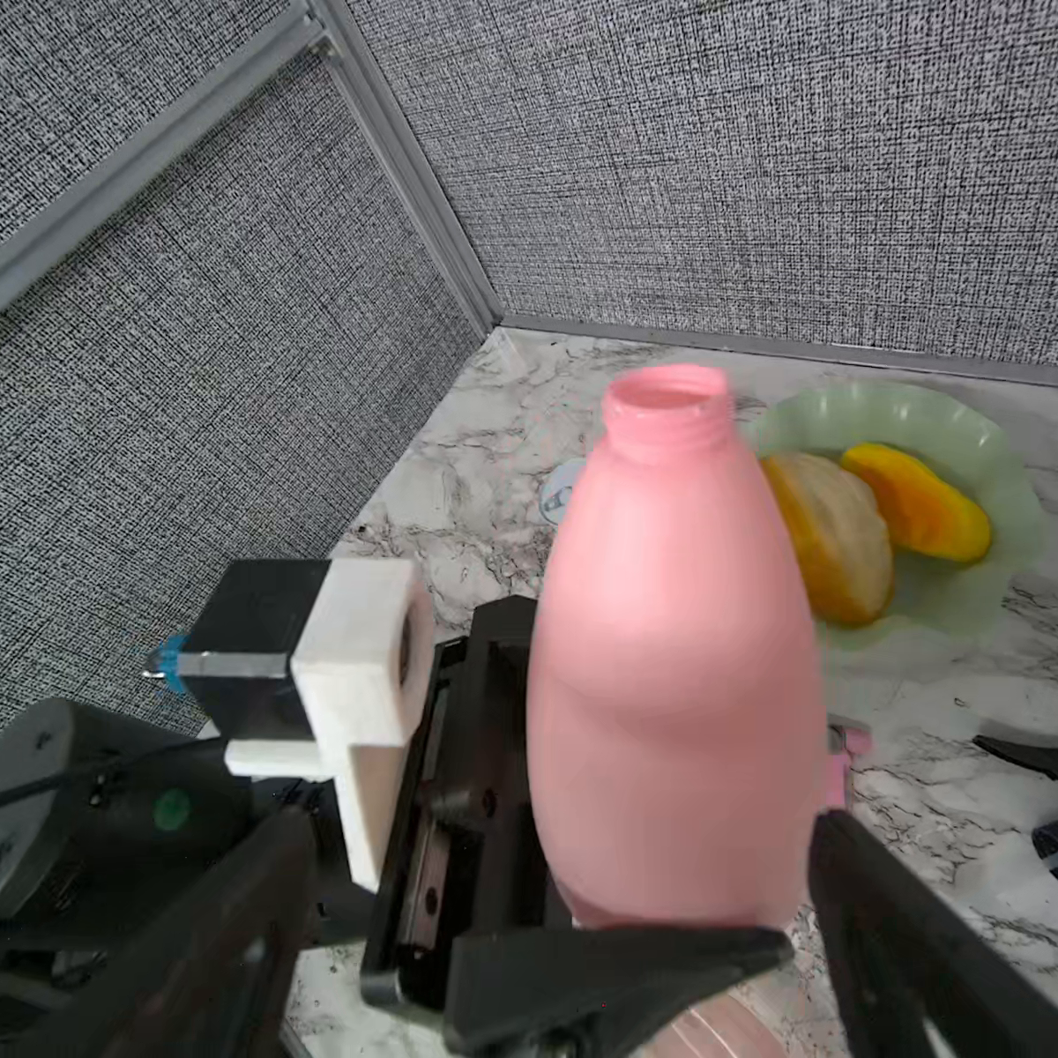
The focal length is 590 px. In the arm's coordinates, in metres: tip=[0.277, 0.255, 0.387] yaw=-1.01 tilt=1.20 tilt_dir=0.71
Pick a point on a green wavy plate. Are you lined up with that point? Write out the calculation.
Green wavy plate: at (948, 597)
Going straight down, the gripper lands at: (652, 909)
Offset right in the image ≈ 0.155 m
Offset up in the image ≈ 0.202 m
Image right, in the arm's axes = (cos(yaw), sin(yaw)) = (cos(-1.01), sin(-1.01)) = (0.532, -0.847)
Image up, in the arm's axes = (-sin(yaw), cos(yaw)) = (0.847, 0.532)
Move = offset right · image right + offset up · image up = 0.155 · (0.532, -0.847) + 0.202 · (0.847, 0.532) = (0.254, -0.024) m
Goal = tip + move = (0.277, 0.255) + (0.254, -0.024) = (0.531, 0.231) m
Distance to move = √(0.254² + (-0.024)²) = 0.255 m
Lined up (within 0.02 m)? 0.255 ≥ 0.02, so no
